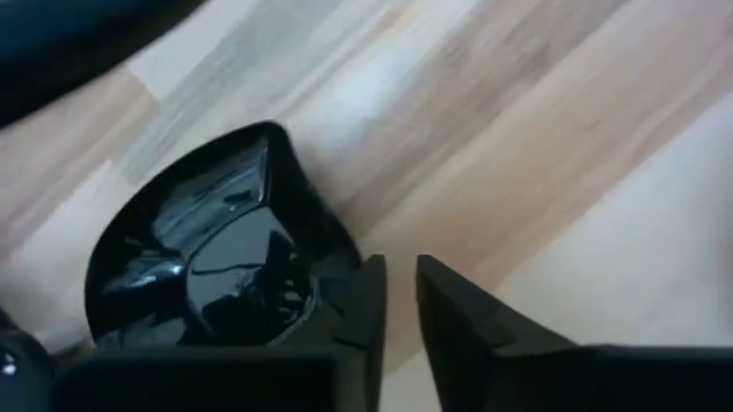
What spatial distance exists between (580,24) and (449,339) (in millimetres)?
115

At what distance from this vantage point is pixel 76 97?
0.137 meters

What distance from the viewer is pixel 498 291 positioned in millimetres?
130

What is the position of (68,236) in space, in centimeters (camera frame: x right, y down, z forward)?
(-11.5, 1.0, 14.0)

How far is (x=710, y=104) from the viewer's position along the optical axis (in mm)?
123

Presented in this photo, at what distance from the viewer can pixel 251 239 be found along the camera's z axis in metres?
0.101

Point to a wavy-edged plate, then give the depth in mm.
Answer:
(212, 258), 101 mm

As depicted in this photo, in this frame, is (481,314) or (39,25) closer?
(481,314)

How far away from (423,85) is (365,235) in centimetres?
5.6

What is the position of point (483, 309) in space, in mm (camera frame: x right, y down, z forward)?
(22, 19, 71)

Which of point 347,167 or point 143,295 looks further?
point 347,167

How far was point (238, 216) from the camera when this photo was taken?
101mm

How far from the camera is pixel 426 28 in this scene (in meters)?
0.127

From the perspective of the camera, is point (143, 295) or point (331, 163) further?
point (331, 163)

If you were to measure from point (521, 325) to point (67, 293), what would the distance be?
16.2 cm

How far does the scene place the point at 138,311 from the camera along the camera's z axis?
0.337 feet

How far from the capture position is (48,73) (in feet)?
0.444

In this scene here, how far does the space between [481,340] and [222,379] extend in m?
0.042
